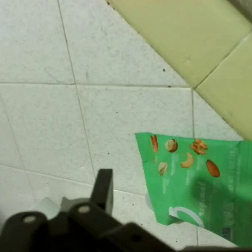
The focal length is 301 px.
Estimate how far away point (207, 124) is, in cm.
22.7
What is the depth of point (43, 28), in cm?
26.0
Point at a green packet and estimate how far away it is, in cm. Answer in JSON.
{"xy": [201, 184], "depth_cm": 23.2}
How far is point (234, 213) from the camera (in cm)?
22.4
